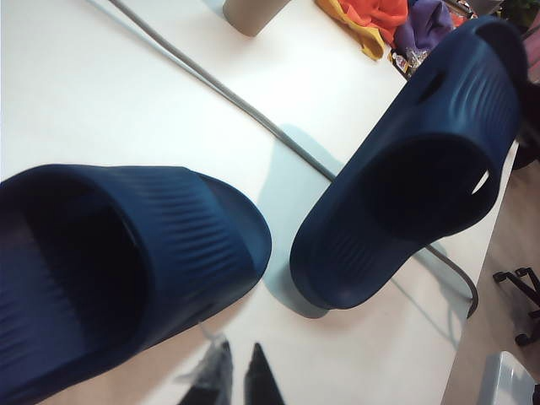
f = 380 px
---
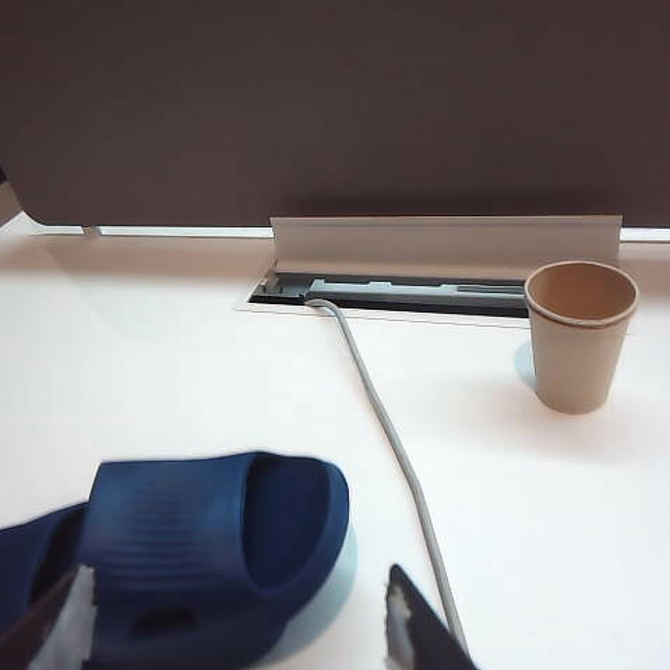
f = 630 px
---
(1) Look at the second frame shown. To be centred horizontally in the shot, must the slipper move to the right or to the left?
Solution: right
